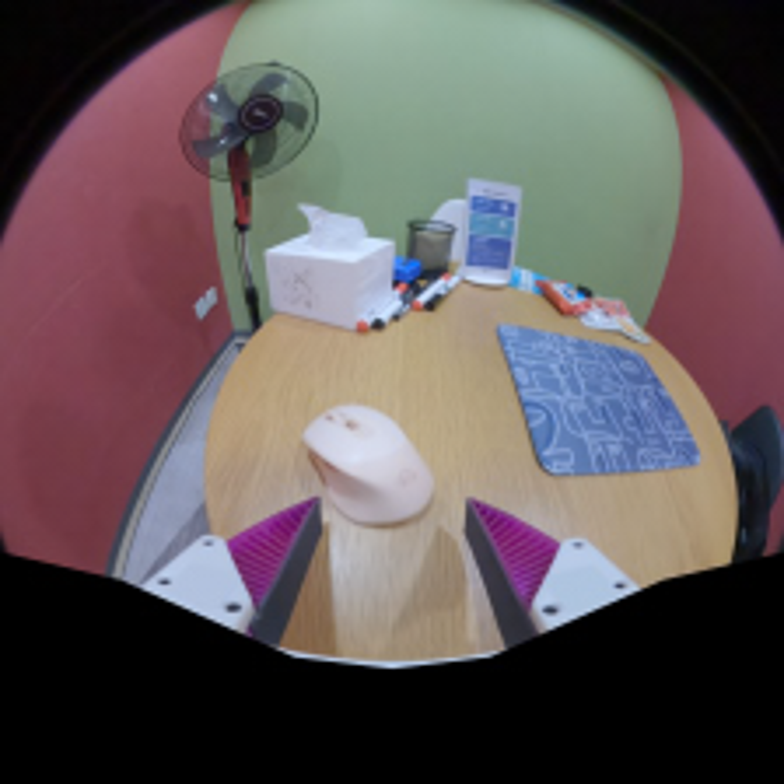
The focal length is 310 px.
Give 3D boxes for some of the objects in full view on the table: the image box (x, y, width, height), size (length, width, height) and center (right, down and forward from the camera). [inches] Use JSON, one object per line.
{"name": "pink computer mouse", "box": [304, 406, 130, 119], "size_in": [3.8, 2.4, 1.7], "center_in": [-0.8, 2.1, 8.4]}

